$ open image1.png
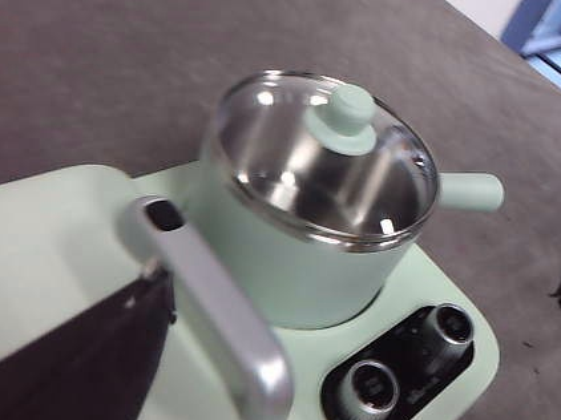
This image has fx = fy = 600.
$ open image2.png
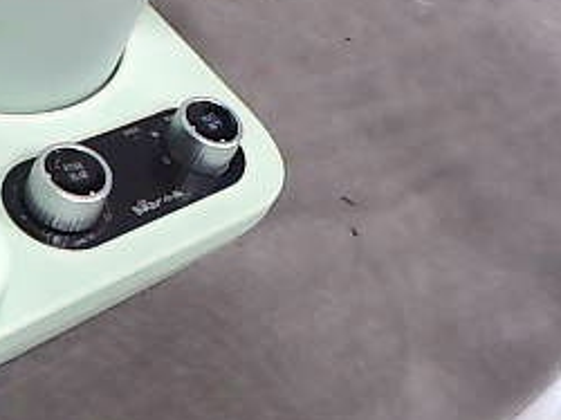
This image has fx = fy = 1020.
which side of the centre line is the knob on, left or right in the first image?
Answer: right
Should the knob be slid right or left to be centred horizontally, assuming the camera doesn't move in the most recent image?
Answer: right
